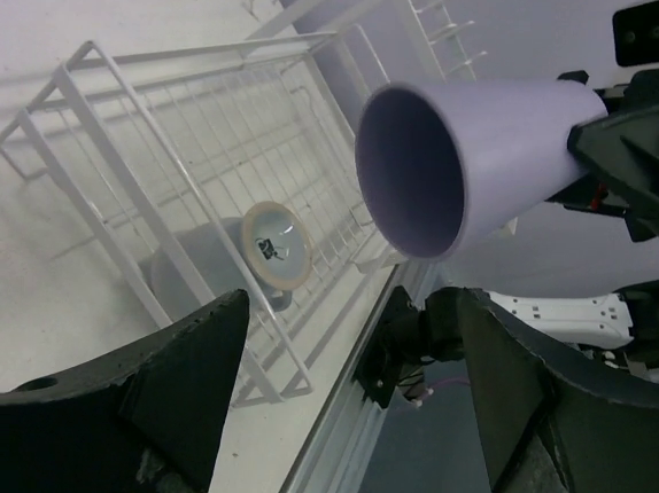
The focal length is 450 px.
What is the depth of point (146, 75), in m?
0.443
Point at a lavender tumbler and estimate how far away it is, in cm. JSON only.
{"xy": [460, 146], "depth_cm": 18.1}
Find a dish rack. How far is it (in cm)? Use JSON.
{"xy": [162, 143], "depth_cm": 26.2}
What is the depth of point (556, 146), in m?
0.220
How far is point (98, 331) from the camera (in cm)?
33.3
